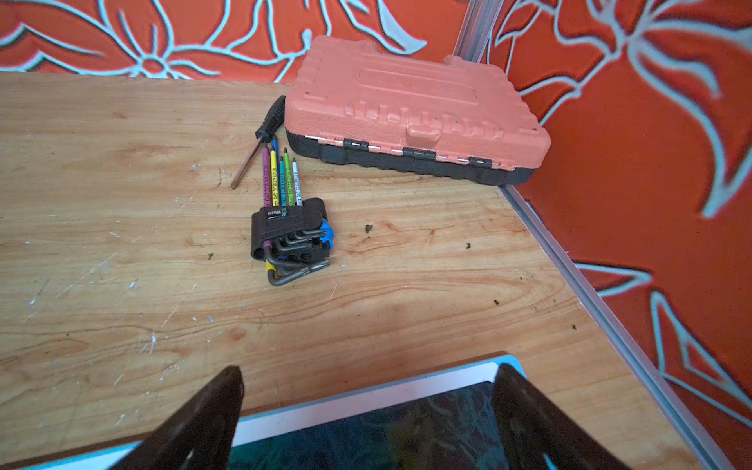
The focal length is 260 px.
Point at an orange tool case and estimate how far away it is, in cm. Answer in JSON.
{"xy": [387, 111], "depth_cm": 24.6}
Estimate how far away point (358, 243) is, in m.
0.222
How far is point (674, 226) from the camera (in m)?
0.223
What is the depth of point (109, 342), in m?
0.156
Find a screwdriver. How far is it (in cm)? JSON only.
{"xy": [275, 114], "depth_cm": 29.6}
